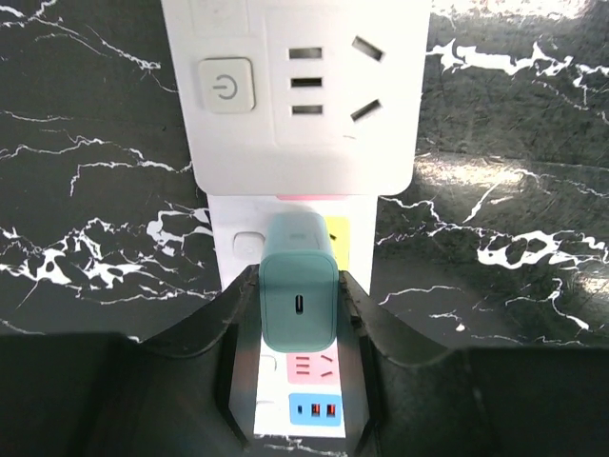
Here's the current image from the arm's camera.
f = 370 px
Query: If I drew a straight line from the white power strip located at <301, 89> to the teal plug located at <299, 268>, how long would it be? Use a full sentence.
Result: The white power strip located at <301, 89> and the teal plug located at <299, 268> sit about 6.0 cm from each other.
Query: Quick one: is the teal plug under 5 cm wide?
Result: Yes
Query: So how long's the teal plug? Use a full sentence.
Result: The longest measurement of the teal plug is around 5.4 cm.
